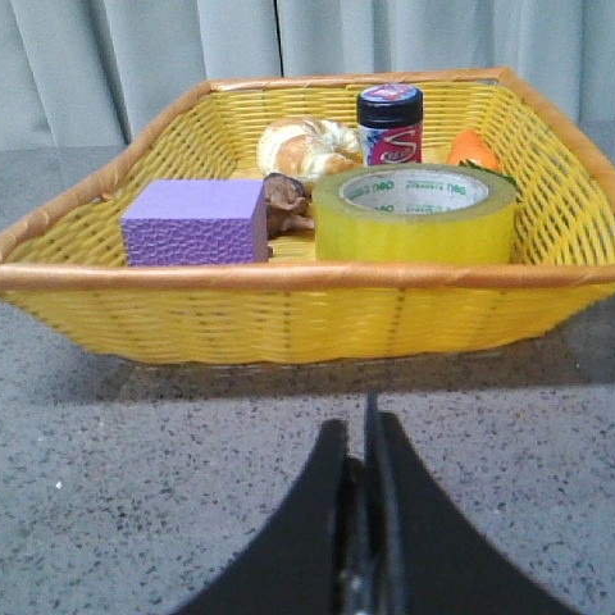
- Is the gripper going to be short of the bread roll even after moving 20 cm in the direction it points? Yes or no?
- yes
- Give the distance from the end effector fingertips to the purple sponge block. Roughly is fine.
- approx. 20 cm
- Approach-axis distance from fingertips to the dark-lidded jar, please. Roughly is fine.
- approx. 36 cm
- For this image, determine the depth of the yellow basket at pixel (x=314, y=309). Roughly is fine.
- approx. 26 cm
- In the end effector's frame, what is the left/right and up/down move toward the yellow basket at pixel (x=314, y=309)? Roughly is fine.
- 2 cm to the left; 3 cm down
